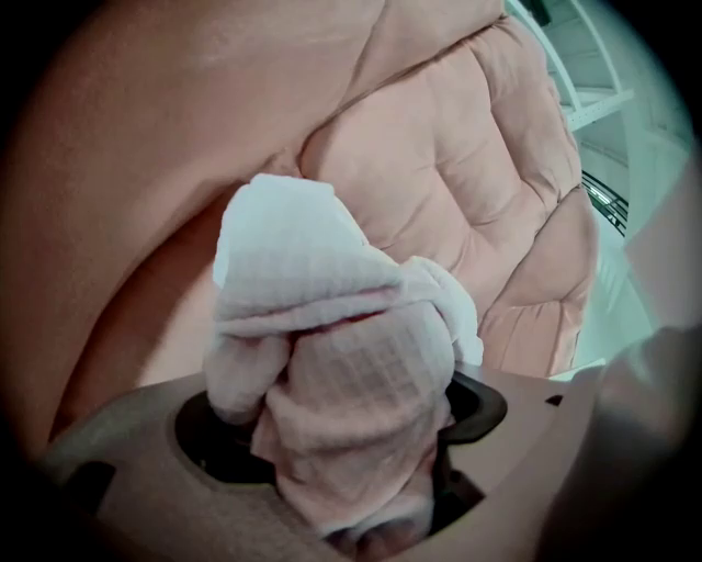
[INFO] the spot at <429, 149> distance to camera (meters): 0.144
[INFO] farther from viewpoint the spot at <432, 212> vs the spot at <500, 263>: spot at <500, 263>
[INFO] the spot at <404, 233> distance to camera (meters): 0.177
[INFO] 3D dist the spot at <429, 149> to the spot at <465, 285> (meters): 0.185
[INFO] the spot at <434, 211> camera depth (meters): 0.180
[INFO] the spot at <385, 135> camera range (meters): 0.120
[INFO] distance camera to the spot at <465, 285> (meters): 0.213
